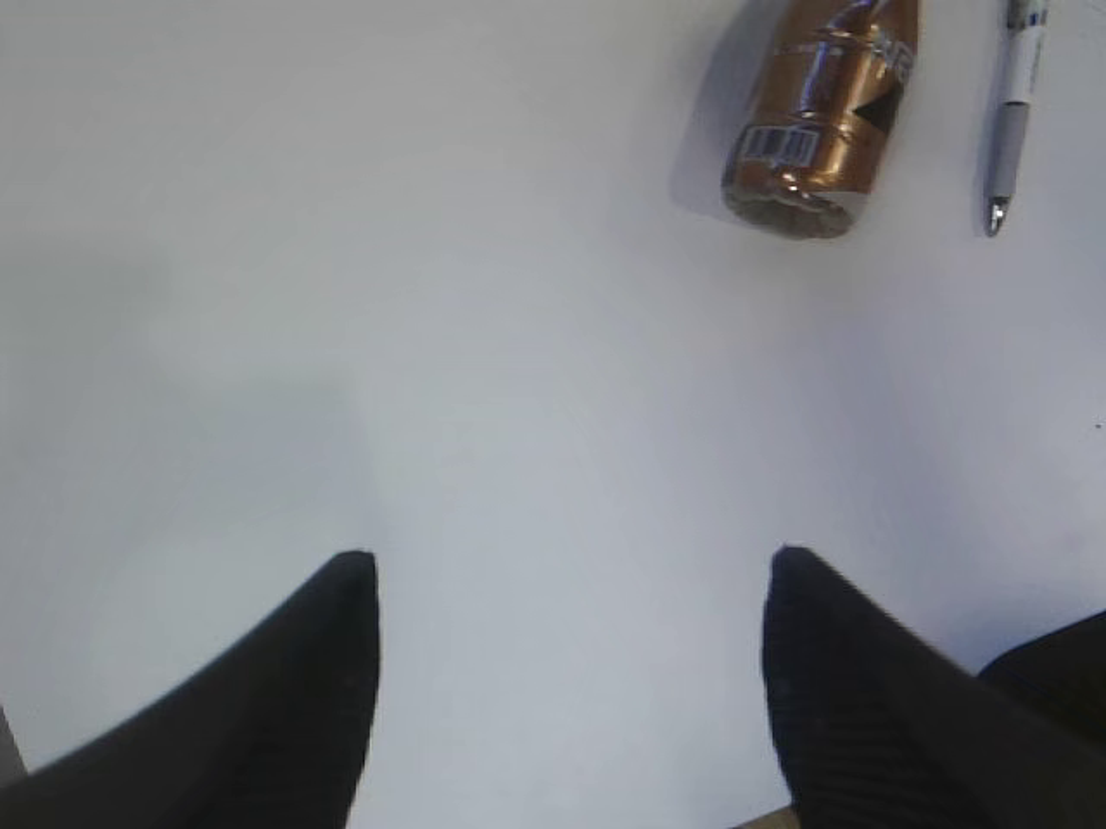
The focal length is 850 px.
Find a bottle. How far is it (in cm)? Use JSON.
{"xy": [804, 163], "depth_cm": 32.0}
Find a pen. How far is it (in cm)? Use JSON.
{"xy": [1020, 26], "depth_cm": 35.7}
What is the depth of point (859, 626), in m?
0.094
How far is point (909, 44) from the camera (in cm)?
32.9
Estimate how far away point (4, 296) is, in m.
0.441
